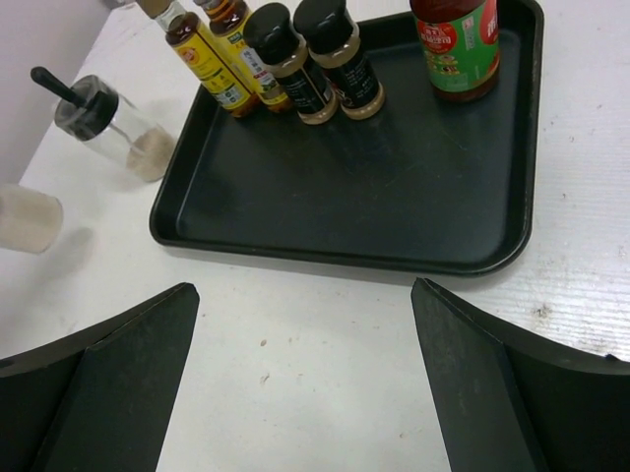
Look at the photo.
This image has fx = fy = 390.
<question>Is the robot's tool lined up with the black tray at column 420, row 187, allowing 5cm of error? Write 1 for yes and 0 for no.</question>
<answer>0</answer>
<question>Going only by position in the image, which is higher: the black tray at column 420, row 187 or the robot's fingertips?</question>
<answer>The black tray at column 420, row 187 is higher in the image.</answer>
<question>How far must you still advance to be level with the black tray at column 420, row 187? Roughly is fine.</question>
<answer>The forward offset of the black tray at column 420, row 187 from the gripper's fingertips along the tool axis is 14cm.</answer>
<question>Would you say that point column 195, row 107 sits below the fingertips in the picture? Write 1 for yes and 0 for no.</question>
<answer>0.</answer>
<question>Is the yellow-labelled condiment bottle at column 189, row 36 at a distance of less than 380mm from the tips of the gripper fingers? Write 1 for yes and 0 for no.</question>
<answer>1</answer>
